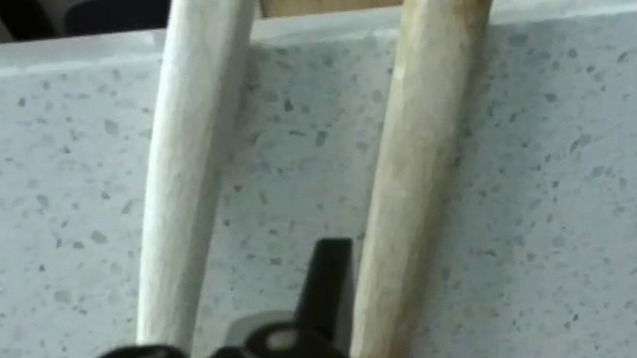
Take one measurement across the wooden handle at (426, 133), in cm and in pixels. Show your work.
Actual size ≈ 2.1 cm
Edges: (383, 126), (458, 139)
Apparent size = √((458 - 383)² + (139 - 126)²) = 76 px
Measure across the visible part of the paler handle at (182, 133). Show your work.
Actual size ≈ 2.0 cm
Edges: (152, 129), (231, 141)
Apparent size = √((231 - 152)² + (141 - 129)²) = 80 px
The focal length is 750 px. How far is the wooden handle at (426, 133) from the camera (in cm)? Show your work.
Depth = focal length × actual size / apparent size = 750 × 2.1 / 76 = 20.7 cm
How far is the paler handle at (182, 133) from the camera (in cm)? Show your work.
Depth = focal length × actual size / apparent size = 750 × 2.0 / 80 = 18.8 cm
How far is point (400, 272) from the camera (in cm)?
21.8
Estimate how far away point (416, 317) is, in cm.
22.9
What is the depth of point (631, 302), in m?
0.26
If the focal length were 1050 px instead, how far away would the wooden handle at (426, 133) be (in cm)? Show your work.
Depth = focal length × actual size / apparent size = 1050 × 2.1 / 76 = 29.0 cm
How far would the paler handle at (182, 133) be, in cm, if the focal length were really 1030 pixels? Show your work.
Depth = focal length × actual size / apparent size = 1030 × 2.0 / 80 = 25.8 cm
